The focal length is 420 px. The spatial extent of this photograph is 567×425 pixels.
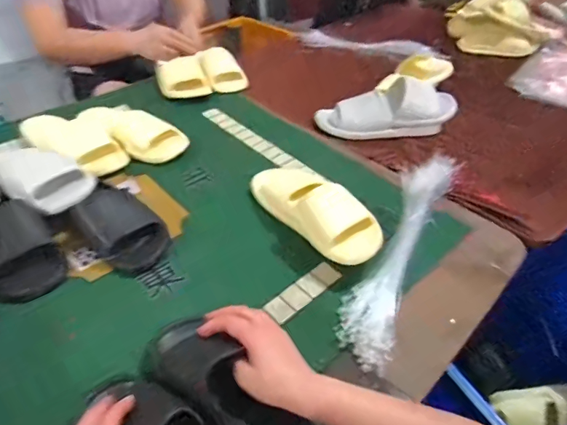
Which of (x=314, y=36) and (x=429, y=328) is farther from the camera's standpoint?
(x=314, y=36)

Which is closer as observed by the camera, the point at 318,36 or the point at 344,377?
the point at 344,377

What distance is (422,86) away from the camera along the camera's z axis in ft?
2.891

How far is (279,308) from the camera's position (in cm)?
58.5

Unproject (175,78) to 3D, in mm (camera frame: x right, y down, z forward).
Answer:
(-264, -331, 1063)

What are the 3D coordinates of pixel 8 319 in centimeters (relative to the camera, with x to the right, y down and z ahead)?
(-36.3, 14.2, 58.9)

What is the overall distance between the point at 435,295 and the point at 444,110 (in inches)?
19.37

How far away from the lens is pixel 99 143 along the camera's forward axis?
0.936 metres

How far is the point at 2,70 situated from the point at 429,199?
244.0cm

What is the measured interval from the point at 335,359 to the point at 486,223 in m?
0.349

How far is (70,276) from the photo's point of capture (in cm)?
64.5

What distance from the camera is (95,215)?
707 millimetres

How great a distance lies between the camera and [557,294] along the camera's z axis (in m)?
0.537

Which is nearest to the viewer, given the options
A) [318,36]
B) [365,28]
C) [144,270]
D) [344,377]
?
[344,377]

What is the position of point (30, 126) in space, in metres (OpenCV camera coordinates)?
(-0.511, -0.175, 0.897)

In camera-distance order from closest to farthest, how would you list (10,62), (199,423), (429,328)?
(199,423) < (429,328) < (10,62)

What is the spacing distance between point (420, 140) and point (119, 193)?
62.0cm

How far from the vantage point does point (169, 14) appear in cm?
137.1

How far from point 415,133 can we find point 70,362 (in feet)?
2.509

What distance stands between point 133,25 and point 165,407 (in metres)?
1.211

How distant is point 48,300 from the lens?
613 millimetres

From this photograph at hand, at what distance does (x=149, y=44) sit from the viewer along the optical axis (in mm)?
1100

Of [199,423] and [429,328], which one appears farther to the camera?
[429,328]
